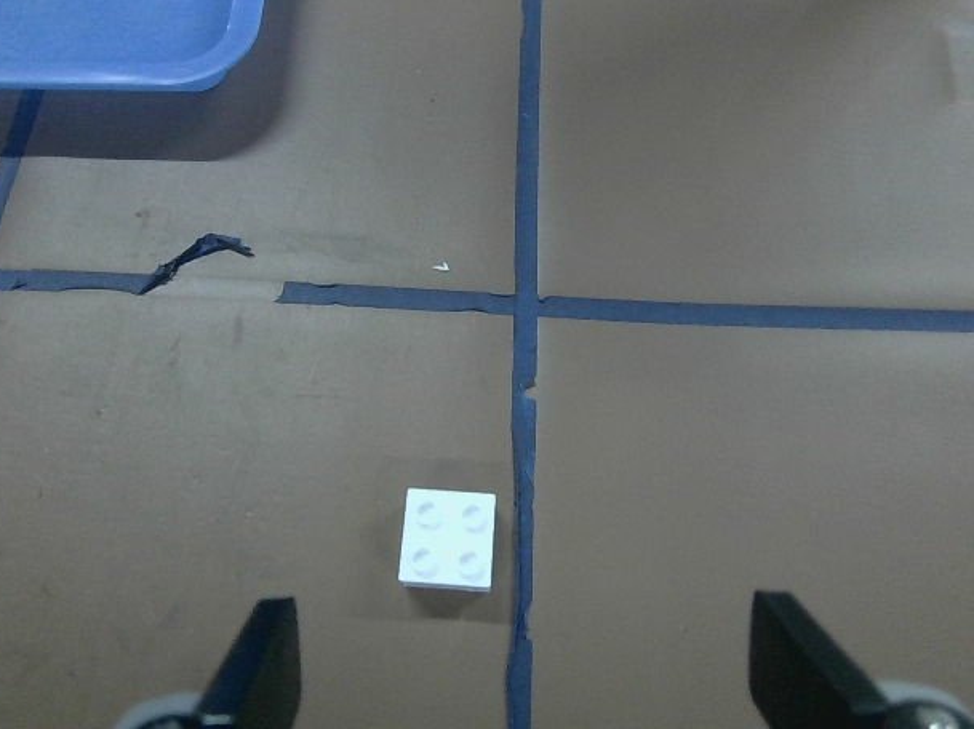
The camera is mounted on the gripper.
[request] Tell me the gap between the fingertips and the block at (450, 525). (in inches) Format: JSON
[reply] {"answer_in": 4}
